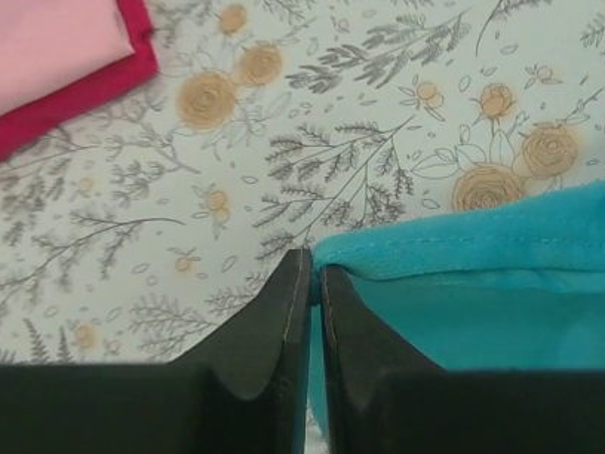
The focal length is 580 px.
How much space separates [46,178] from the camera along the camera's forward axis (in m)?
0.389

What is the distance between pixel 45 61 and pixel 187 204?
0.120 metres

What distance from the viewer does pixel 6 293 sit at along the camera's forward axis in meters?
0.385

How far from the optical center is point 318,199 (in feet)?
1.093

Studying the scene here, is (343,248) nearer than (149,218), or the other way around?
(343,248)

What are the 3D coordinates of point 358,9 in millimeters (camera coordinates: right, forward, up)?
(34, 344, 131)

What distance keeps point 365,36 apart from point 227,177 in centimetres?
11.8

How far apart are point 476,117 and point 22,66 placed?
0.269 m

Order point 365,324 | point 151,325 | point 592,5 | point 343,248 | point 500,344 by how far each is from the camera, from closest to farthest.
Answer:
point 365,324, point 343,248, point 500,344, point 592,5, point 151,325

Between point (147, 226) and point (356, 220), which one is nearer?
point (356, 220)

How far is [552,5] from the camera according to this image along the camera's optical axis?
31.1 centimetres

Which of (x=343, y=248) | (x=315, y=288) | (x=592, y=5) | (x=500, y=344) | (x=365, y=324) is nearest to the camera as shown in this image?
(x=365, y=324)

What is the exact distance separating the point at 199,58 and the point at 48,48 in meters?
0.090

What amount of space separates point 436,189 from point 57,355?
0.826 feet

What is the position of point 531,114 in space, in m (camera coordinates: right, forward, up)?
(0.123, 0.306, 0.060)

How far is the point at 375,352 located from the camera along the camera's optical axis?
0.084 metres

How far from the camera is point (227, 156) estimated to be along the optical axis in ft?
1.161

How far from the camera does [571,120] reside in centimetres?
30.0

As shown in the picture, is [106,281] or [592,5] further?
[106,281]

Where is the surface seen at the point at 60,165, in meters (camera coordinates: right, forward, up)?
(-0.161, 0.388, 0.041)

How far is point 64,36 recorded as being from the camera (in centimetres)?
34.5

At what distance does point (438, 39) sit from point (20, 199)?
0.290 m

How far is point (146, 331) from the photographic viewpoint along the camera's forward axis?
1.154ft
